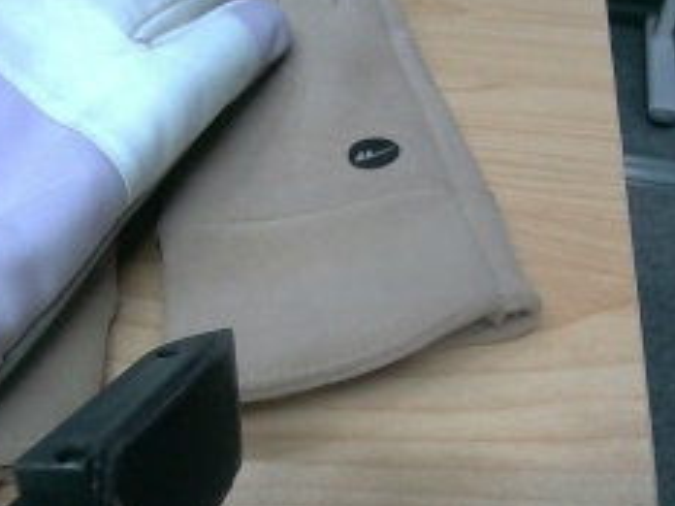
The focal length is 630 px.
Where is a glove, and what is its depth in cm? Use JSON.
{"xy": [336, 245], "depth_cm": 16.2}
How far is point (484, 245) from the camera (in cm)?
16.4
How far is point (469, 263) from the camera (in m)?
0.159
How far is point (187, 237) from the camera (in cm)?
17.0
